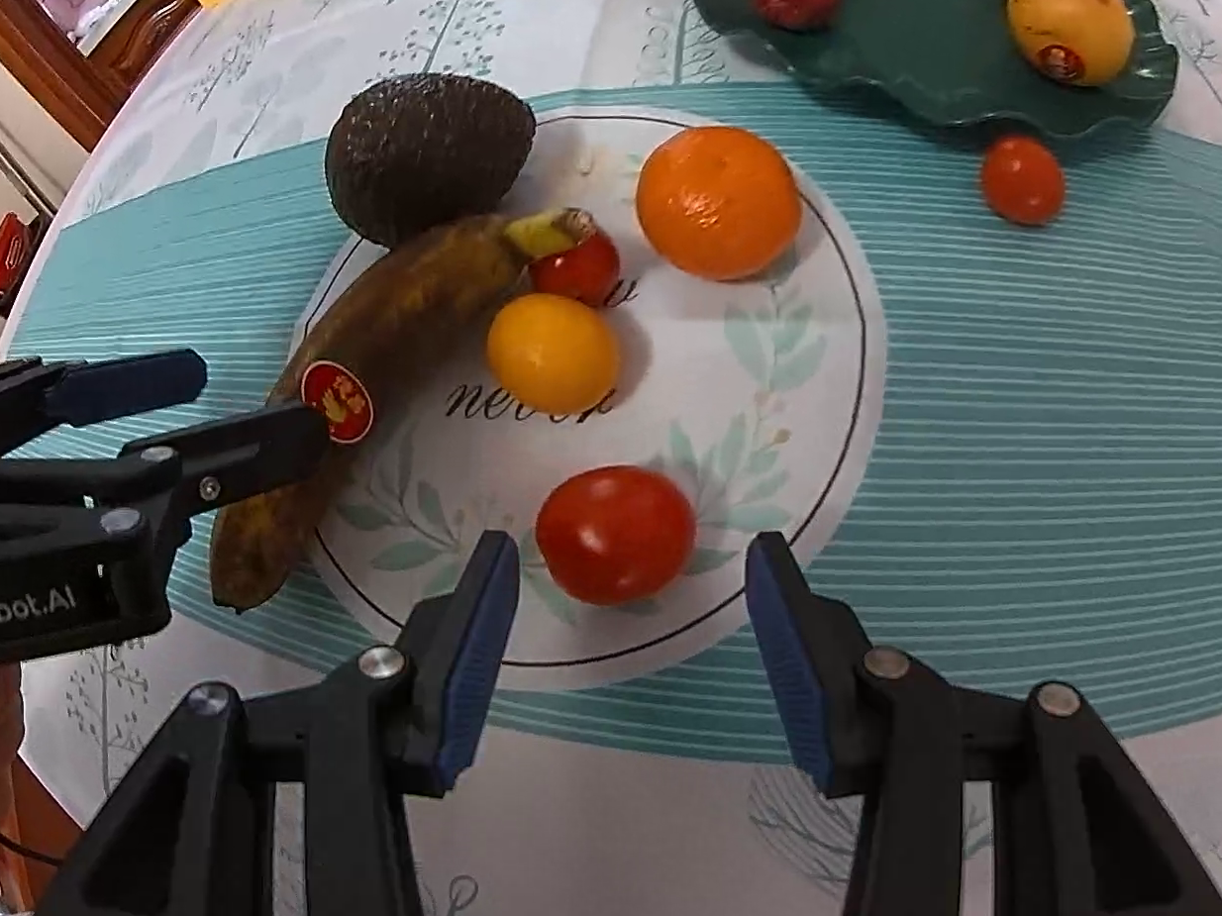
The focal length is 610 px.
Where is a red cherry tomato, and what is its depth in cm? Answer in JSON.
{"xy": [615, 531], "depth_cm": 13.1}
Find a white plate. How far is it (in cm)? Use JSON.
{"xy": [753, 388], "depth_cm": 16.4}
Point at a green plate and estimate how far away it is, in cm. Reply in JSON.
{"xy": [923, 26], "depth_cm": 20.3}
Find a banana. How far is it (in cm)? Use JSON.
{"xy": [400, 317], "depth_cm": 15.6}
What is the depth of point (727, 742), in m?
0.128
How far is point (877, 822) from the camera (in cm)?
4.7
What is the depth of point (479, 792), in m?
0.132
